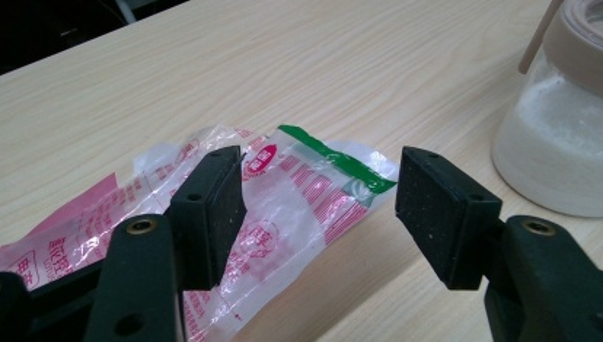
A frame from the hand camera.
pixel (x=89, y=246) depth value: 6 inches.
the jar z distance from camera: 6 inches.
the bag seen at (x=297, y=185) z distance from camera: 7 inches.
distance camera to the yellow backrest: No yellow backrest in this image.
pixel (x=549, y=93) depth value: 6 inches.
